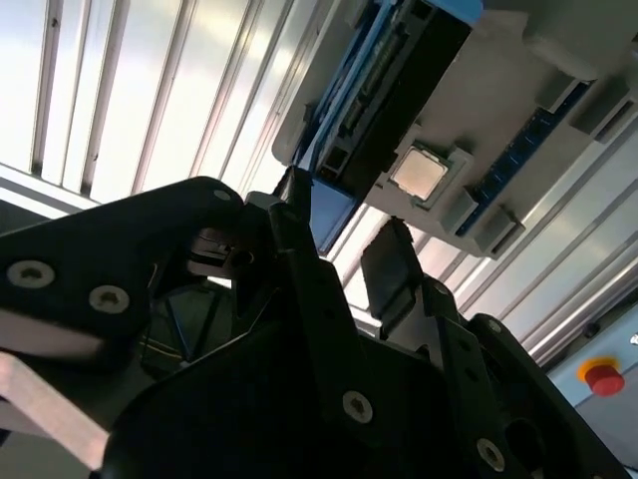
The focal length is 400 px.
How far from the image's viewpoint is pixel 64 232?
74 mm

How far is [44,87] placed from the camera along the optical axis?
0.29 meters

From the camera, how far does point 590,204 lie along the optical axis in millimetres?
324

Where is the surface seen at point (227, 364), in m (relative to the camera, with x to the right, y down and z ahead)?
(-0.016, 0.022, 0.069)

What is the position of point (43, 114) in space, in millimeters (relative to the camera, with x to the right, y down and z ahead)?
(-211, -95, 302)

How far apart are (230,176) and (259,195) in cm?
20.9

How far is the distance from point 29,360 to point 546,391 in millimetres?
109

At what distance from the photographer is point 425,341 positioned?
9.9 centimetres

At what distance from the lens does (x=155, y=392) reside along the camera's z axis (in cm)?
6.0

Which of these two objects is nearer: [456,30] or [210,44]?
[456,30]

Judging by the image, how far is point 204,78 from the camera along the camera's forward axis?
0.927ft

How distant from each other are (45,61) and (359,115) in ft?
0.87

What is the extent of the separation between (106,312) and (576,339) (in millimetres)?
454

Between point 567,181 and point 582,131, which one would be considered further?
point 567,181

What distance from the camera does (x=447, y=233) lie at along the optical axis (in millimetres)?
310

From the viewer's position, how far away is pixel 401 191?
0.31 metres

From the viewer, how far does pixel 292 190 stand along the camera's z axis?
0.432 ft

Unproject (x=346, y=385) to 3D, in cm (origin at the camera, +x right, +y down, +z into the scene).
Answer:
(0.5, 2.5, 6.7)

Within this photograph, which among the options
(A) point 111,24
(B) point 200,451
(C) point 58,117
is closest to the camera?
(B) point 200,451

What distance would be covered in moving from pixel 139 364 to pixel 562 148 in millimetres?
323

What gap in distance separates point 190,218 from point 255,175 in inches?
9.22

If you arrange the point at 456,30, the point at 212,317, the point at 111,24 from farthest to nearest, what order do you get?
the point at 212,317 > the point at 111,24 > the point at 456,30

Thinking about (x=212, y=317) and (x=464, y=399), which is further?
(x=212, y=317)
